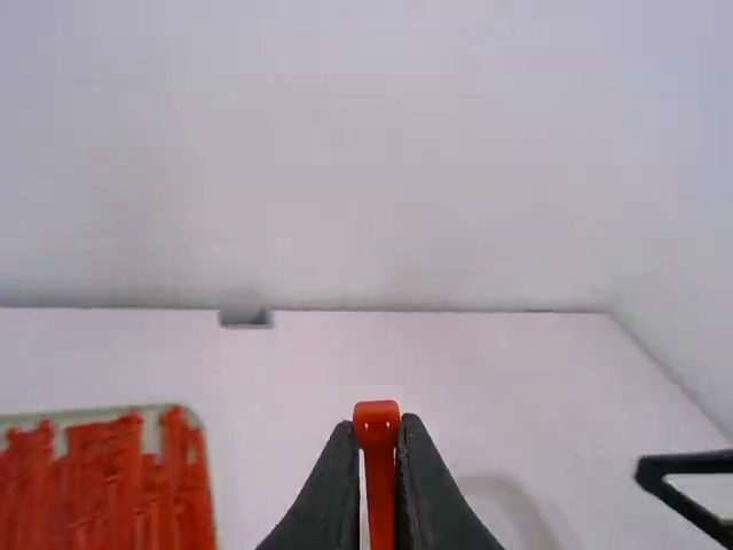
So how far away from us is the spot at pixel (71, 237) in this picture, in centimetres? The spot at pixel (71, 237) sits about 43.5 centimetres away.
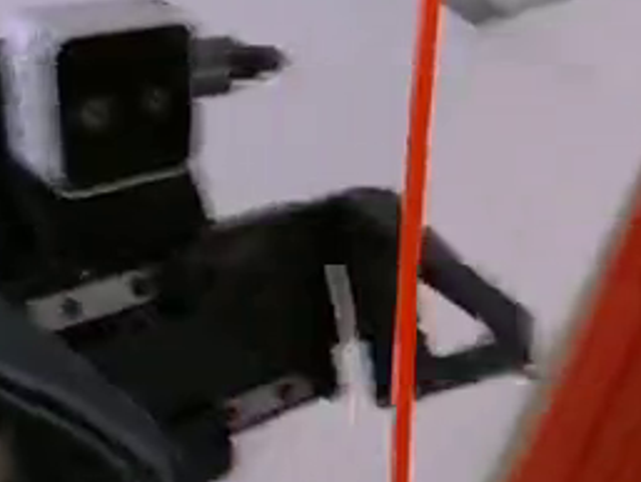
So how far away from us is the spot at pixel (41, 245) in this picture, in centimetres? The spot at pixel (41, 245) sits about 29.4 centimetres away.
